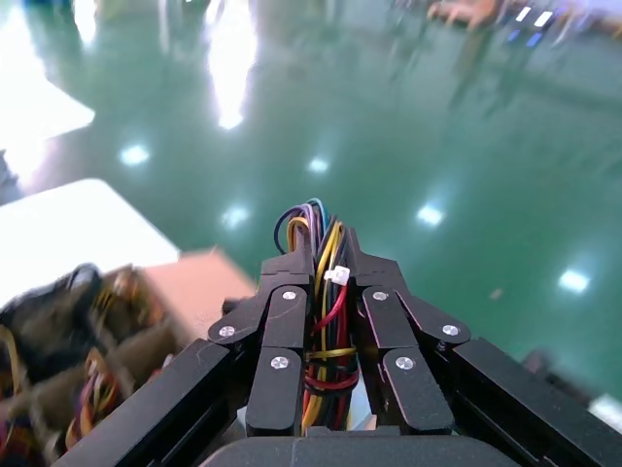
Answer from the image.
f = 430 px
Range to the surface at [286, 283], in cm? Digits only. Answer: 12.5
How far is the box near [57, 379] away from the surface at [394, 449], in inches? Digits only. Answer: 18.4
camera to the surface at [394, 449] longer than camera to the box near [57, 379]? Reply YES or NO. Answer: NO.
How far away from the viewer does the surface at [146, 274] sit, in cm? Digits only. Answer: 53.8
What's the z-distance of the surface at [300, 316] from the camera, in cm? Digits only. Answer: 10.8
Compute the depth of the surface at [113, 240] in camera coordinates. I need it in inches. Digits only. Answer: 38.1
